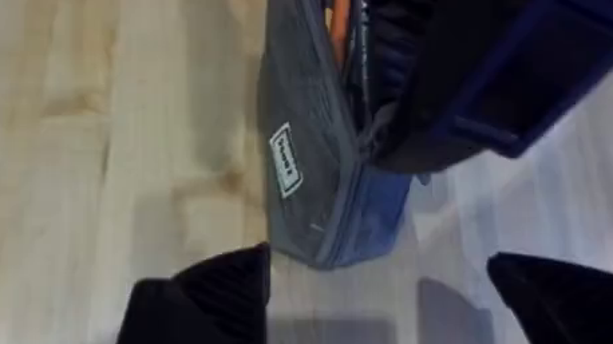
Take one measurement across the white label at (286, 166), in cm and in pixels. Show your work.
Real size ≈ 3.5 cm
Edges: (277, 129), (293, 192)
Size in the image = √((293 − 277)² + (192 − 129)²) = 65 px
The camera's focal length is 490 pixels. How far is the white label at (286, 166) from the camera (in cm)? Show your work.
Depth = focal length × real size ÷ size in the image = 490 × 3.5 ÷ 65 = 26.4 cm
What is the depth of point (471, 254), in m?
0.302
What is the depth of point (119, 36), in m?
0.346
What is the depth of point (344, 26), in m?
0.228
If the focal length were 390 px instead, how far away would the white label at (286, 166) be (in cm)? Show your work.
Depth = focal length × real size ÷ size in the image = 390 × 3.5 ÷ 65 = 21.0 cm
